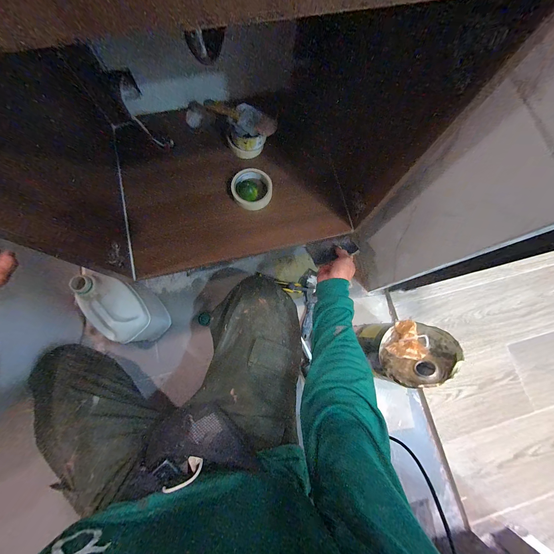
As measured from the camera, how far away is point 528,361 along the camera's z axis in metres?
0.743

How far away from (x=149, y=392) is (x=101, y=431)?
223 mm

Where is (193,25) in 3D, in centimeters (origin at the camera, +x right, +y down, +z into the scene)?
(-17.8, -53.8, 52.8)

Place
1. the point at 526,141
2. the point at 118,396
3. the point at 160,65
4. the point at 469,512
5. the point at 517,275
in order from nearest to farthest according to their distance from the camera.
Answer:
the point at 526,141
the point at 118,396
the point at 160,65
the point at 469,512
the point at 517,275

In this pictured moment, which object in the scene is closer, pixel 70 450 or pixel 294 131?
pixel 70 450

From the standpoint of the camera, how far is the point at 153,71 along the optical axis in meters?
0.550

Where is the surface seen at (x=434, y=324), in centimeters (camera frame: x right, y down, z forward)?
(49.0, 14.8, 77.0)

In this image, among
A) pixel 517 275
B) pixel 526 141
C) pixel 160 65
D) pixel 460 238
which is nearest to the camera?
pixel 526 141

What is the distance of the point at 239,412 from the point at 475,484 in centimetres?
73.9

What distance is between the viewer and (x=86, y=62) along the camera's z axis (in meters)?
0.460

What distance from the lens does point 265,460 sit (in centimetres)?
38.3

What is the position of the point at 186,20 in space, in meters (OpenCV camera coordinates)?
(-0.190, -0.539, 0.519)

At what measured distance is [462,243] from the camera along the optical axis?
0.423m

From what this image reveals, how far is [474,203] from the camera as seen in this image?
0.385 meters

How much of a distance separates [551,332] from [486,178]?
0.736 m

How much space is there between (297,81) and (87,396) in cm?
76.0

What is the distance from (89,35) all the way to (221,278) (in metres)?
0.568

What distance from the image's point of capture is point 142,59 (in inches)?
20.60

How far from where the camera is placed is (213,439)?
403 millimetres

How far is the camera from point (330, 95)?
510mm

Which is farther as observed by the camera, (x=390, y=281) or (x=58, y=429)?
(x=390, y=281)

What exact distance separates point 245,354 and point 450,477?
70.2 centimetres

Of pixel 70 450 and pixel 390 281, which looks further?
pixel 390 281
